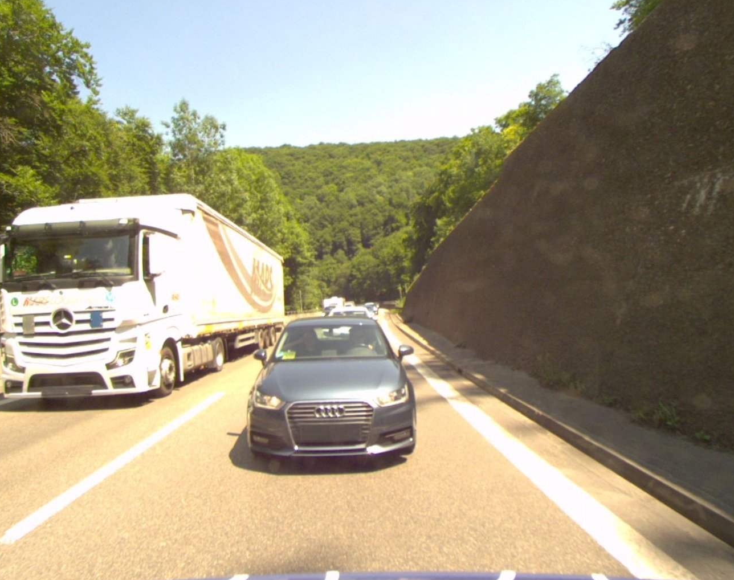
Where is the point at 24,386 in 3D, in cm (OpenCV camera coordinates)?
(-558, 156, 798)

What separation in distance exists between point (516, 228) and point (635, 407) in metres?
7.44

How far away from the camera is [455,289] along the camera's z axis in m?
19.5

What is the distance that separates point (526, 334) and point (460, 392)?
180 cm

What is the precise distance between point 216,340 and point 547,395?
9848mm

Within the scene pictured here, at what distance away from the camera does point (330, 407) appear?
16.5 ft

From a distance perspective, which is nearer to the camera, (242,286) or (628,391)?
(628,391)

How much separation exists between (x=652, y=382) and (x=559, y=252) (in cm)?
411

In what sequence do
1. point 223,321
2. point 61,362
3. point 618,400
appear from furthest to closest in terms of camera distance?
1. point 223,321
2. point 61,362
3. point 618,400

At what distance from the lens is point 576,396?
7061mm

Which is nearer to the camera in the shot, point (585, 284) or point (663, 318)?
point (663, 318)

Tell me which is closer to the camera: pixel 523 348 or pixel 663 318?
pixel 663 318

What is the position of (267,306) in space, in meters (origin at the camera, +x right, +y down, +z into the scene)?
(-3.91, 0.67, 19.74)

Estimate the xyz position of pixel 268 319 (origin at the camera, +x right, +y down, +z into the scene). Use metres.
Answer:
(-3.87, 1.17, 19.59)

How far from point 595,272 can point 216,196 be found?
36847 mm

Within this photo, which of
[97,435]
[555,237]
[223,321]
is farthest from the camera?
[223,321]

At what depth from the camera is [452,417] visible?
24.6ft

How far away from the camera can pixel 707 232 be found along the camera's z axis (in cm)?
562

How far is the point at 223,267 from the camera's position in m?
13.5

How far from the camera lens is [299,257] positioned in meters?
64.6

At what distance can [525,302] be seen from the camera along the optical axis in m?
10.7

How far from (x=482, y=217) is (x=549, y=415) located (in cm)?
1159

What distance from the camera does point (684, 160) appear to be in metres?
6.44
